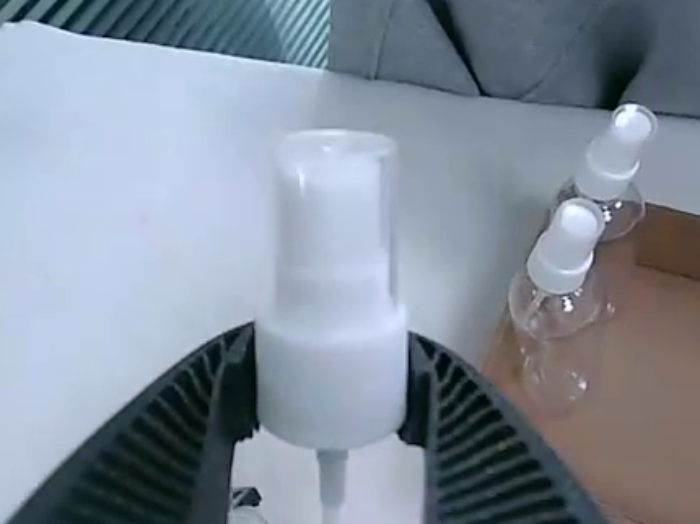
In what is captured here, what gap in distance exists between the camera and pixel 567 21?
0.416 m

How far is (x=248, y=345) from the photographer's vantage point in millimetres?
126

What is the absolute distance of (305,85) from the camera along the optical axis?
556 mm

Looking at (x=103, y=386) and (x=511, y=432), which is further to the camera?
(x=103, y=386)

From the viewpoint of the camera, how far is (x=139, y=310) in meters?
0.478

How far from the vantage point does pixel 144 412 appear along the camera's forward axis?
0.106 meters

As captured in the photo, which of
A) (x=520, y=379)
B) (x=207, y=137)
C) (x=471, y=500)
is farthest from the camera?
(x=207, y=137)

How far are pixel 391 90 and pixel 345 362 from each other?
0.439 m

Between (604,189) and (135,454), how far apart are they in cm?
24.9

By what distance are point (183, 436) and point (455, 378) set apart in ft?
0.146

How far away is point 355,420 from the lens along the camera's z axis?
0.122m

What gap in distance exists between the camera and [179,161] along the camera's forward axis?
543 millimetres

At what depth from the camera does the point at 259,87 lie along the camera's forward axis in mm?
567

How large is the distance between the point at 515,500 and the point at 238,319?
0.374 meters

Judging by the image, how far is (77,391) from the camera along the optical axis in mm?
455

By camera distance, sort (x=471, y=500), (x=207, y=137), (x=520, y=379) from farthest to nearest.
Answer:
(x=207, y=137) > (x=520, y=379) > (x=471, y=500)

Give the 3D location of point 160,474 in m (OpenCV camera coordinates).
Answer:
(-0.025, 0.028, 0.096)

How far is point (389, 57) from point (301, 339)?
427 mm

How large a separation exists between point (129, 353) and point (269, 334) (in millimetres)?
364

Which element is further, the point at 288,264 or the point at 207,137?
the point at 207,137

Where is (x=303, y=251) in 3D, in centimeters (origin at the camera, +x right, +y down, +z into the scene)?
(-0.7, -0.2, 11.5)

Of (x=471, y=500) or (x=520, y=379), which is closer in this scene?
(x=471, y=500)

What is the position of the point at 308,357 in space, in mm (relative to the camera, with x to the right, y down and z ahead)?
(-7, 15, 118)
